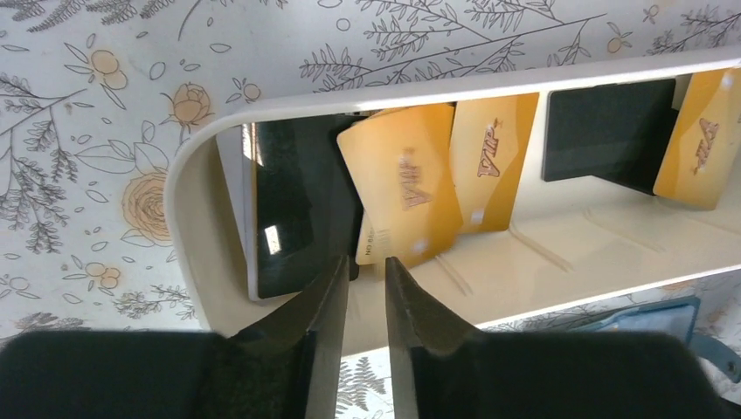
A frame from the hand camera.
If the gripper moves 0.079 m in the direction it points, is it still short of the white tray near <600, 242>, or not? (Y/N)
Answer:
N.
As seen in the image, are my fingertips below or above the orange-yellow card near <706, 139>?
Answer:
Below.
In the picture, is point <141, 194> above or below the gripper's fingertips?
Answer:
Above.
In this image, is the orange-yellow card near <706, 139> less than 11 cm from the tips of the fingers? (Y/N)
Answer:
N.
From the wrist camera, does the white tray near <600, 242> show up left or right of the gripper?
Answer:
Right.
